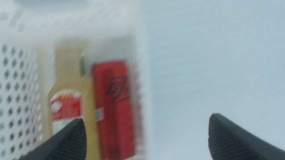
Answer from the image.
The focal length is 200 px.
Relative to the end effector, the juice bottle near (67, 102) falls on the left.
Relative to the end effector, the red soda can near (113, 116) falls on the left.
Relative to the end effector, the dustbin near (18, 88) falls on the left.
